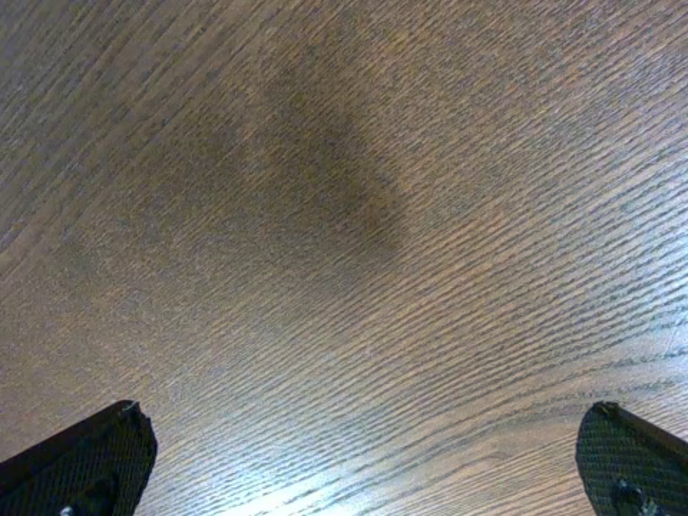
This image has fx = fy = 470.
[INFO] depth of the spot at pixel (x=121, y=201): 7.2 inches
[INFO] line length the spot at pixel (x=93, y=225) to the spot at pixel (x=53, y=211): 0.8 inches
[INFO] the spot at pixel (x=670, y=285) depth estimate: 5.5 inches
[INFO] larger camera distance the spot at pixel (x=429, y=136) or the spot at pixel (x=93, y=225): The spot at pixel (x=93, y=225)
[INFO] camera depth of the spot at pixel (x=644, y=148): 5.1 inches
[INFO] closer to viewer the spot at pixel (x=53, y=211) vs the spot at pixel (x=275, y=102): The spot at pixel (x=275, y=102)
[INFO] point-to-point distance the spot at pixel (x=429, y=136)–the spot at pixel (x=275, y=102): 2.0 inches
